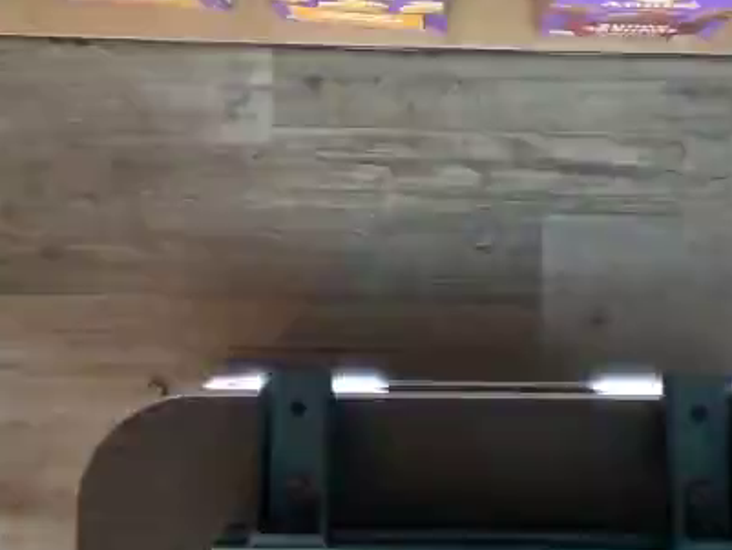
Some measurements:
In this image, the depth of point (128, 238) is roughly 104 centimeters.
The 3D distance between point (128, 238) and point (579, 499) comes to 54 centimeters.
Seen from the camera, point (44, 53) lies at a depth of 104 centimeters.
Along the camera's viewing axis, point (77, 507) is 71 centimeters out.
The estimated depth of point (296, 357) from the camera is 103 centimeters.
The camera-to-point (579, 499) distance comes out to 67 centimeters.
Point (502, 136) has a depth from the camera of 100 centimeters.
